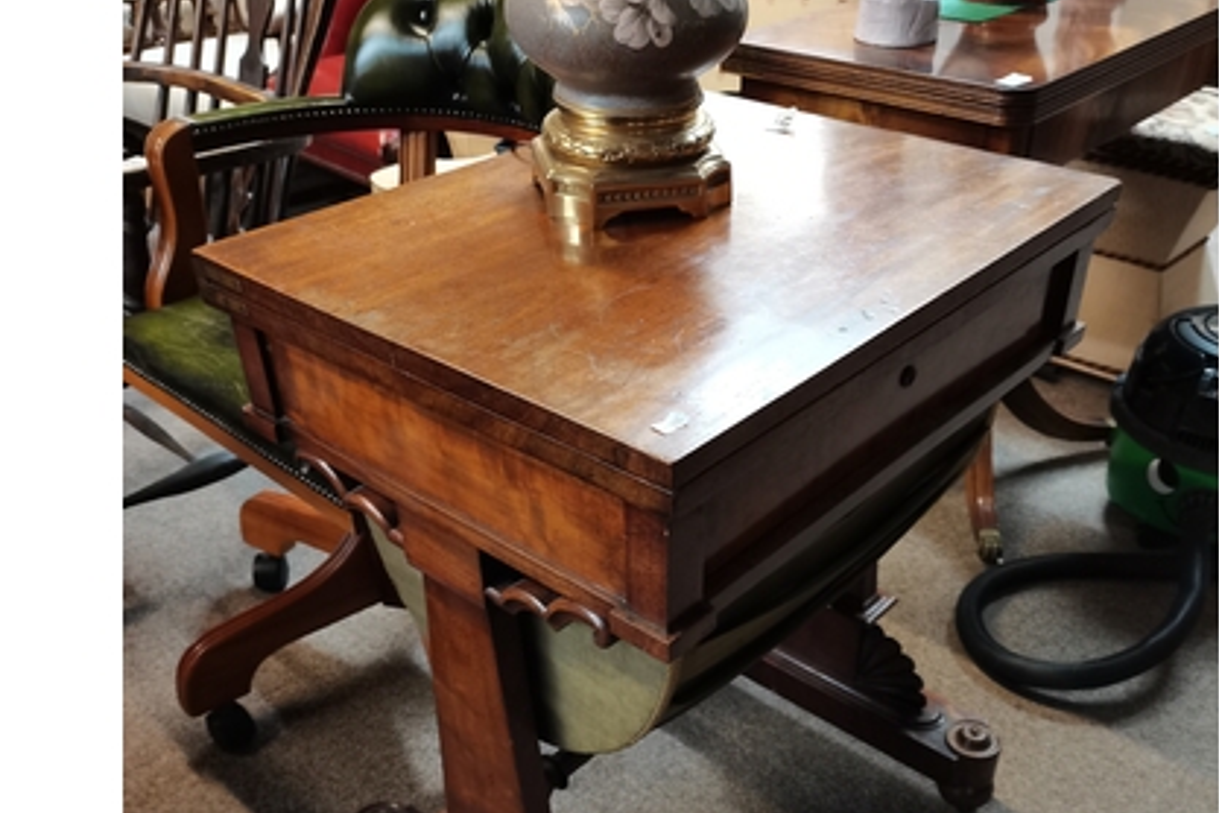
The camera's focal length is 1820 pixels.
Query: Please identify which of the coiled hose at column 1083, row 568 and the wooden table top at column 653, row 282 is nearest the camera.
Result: The wooden table top is nearer the lens.
